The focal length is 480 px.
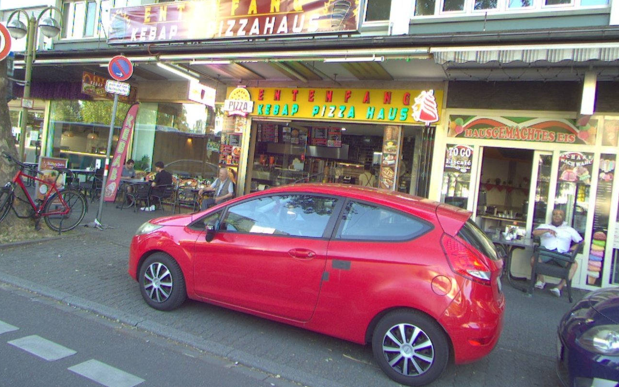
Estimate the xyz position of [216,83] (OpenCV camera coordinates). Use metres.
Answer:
(-2.33, -2.64, 11.56)

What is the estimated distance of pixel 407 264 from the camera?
12.8 feet

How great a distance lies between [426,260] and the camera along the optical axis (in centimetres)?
393

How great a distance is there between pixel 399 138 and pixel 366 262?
20.4 ft

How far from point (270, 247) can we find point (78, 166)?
12238 millimetres

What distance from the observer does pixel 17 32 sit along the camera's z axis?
32.3 feet

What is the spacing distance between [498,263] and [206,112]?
38.3 ft

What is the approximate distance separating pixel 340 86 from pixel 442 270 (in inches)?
275

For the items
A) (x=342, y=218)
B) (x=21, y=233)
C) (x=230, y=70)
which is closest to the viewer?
(x=342, y=218)

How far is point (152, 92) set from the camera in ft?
40.7

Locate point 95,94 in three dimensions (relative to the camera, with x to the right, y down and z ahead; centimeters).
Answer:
(-534, -237, 1127)

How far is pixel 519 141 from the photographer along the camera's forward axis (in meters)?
8.90

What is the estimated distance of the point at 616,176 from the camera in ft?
27.5

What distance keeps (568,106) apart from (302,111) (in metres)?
4.95

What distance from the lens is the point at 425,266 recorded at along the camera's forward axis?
3882 millimetres

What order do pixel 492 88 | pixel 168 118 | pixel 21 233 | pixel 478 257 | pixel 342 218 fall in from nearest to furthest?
1. pixel 478 257
2. pixel 342 218
3. pixel 21 233
4. pixel 492 88
5. pixel 168 118

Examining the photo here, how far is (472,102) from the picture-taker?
922 cm

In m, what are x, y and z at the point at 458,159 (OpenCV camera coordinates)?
(2.79, -0.62, 9.34)

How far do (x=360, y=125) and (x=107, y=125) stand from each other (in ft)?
49.6

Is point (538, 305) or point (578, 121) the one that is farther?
point (578, 121)

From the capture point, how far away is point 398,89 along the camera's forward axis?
9749 mm

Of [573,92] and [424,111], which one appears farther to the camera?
[424,111]
